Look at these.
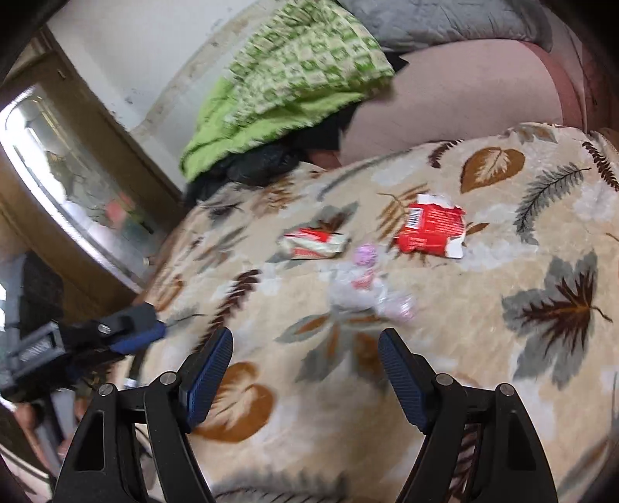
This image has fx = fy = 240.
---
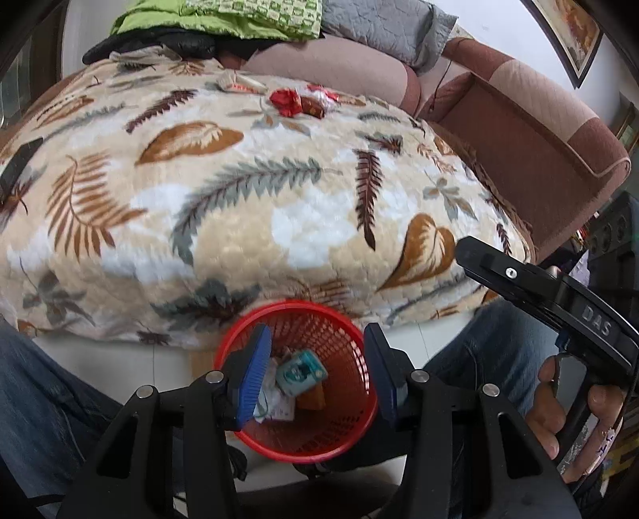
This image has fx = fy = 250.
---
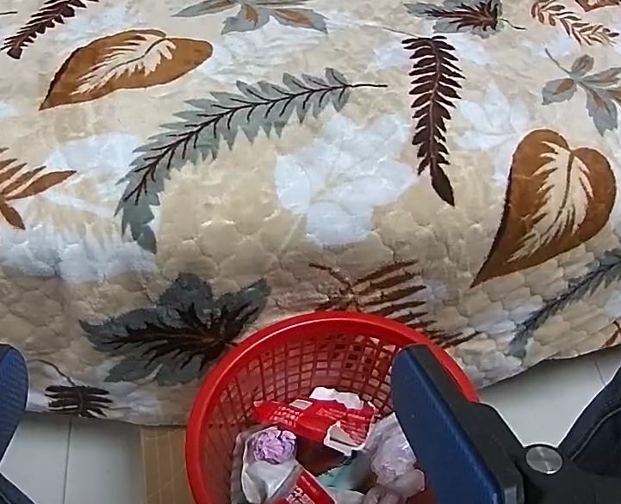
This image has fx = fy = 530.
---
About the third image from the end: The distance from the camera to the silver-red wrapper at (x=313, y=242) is 32.7 cm.
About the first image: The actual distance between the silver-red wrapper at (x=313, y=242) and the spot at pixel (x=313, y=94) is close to 36.6 cm.
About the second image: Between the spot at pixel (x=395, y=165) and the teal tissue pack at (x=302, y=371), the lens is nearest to the teal tissue pack at (x=302, y=371).
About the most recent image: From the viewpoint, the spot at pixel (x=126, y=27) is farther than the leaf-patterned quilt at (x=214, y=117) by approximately 8.7 cm.
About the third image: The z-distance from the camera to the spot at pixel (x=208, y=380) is 36.3 cm.
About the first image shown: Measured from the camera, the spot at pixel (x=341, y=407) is 20.1 cm away.
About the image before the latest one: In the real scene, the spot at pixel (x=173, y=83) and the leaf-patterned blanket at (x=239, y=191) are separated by 44.0 cm, point to point.
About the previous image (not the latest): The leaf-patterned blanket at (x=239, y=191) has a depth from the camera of 25.5 cm.
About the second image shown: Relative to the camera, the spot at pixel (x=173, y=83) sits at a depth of 37.7 cm.
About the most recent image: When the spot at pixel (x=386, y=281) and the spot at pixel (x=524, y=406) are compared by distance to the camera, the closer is the spot at pixel (x=386, y=281).
